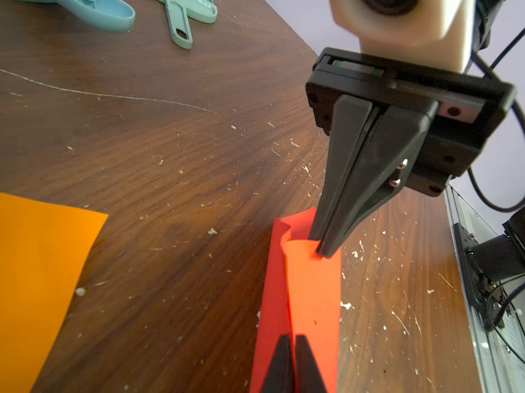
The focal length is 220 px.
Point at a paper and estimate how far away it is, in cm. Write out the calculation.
Pixel: (34, 239)
Edges: (41, 202), (41, 368)
Size in pixels = 368 − 202 = 166 px
Physical size ≈ 7.2 cm
Distance from the camera = focal length × physical size ÷ size in pixels = 220 × 7.2 ÷ 166 = 9.5 cm
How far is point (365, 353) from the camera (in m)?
0.176
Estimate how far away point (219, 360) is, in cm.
12.1
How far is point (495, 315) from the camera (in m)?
0.326
